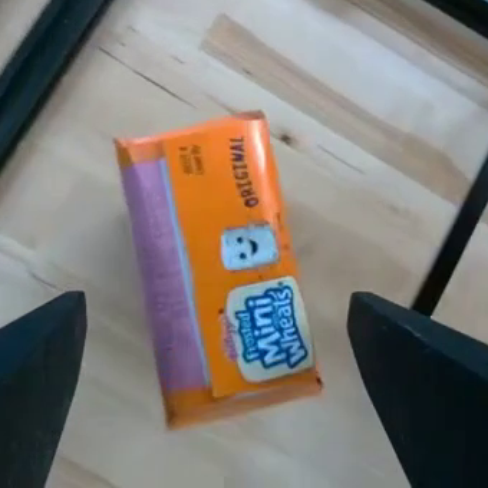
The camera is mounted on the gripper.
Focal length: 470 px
The end effector reaches the lone orange cereal box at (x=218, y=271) with its fingertips after moving 0.1 cm left, 0.9 cm up and 0.5 cm forward.
